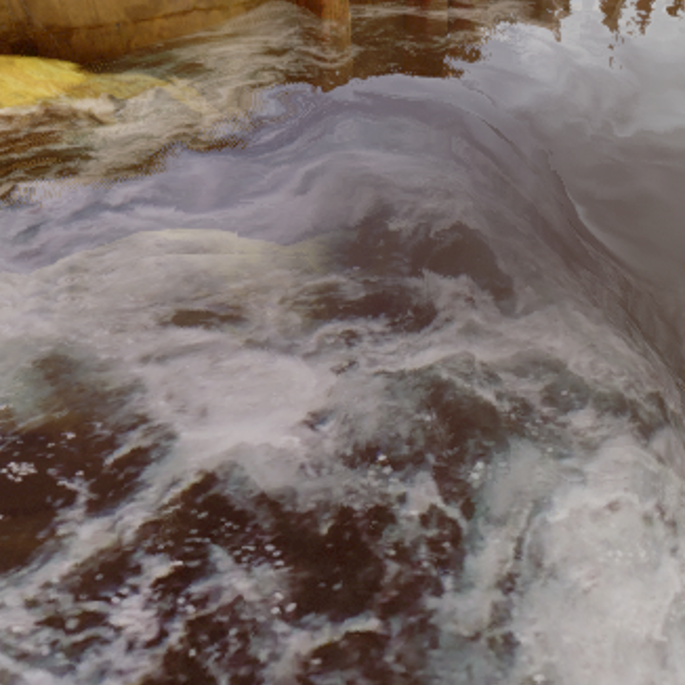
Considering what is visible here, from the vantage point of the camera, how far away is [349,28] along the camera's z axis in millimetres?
7494

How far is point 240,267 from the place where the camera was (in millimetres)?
3789

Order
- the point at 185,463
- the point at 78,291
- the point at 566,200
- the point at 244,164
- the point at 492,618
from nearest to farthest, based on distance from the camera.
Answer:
1. the point at 492,618
2. the point at 185,463
3. the point at 78,291
4. the point at 566,200
5. the point at 244,164

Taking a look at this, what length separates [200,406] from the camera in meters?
3.00

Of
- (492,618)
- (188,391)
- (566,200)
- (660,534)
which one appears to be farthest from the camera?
(566,200)

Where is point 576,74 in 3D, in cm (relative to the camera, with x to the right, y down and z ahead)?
(331, -374, 929)

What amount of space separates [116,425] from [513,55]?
9379 mm

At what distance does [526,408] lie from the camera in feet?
11.8

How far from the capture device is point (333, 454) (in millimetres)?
3006

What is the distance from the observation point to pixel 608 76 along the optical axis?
9189mm

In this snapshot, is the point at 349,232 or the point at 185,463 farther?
the point at 349,232

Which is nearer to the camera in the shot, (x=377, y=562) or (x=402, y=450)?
(x=377, y=562)

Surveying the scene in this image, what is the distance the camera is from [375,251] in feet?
17.0

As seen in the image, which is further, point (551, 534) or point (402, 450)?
point (402, 450)

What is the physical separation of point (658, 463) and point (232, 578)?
2.13 metres

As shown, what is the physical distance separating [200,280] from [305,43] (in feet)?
16.1

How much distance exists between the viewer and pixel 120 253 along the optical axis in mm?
5277

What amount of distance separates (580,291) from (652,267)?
0.70m

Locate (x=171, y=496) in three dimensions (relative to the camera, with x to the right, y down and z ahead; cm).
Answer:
(-65, 61, 269)

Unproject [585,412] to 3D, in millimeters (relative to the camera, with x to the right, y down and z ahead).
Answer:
(1341, 389, 3545)

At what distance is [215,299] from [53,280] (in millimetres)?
2025

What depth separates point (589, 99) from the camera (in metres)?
8.31

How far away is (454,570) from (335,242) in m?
3.33
